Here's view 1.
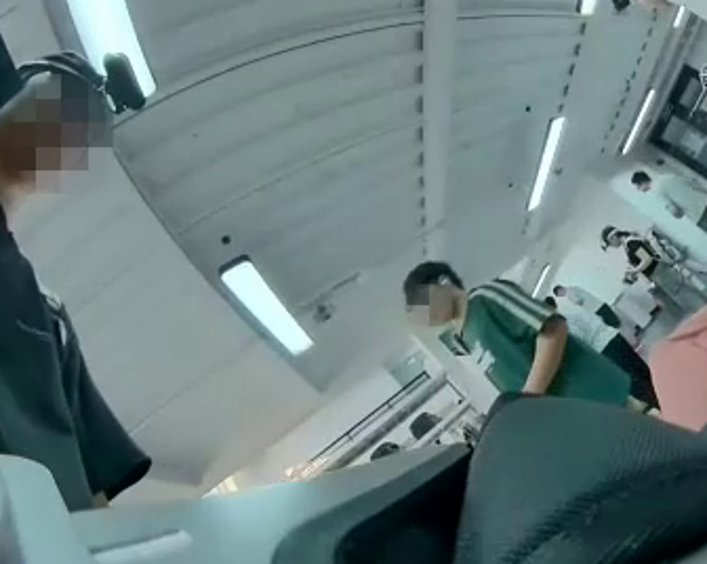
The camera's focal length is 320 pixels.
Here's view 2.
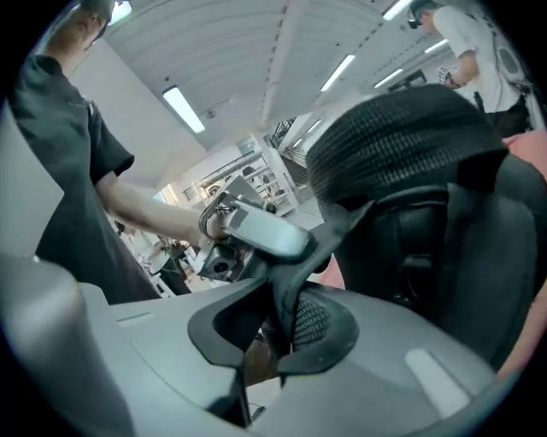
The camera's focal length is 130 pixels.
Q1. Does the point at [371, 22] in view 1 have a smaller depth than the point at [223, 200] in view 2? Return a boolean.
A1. false

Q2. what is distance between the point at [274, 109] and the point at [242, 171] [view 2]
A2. 6.8 ft

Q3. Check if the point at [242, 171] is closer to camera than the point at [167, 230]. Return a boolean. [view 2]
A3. false

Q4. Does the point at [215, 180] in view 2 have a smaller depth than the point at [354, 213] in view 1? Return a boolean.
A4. false

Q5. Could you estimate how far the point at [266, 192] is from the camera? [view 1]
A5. 7.1 ft

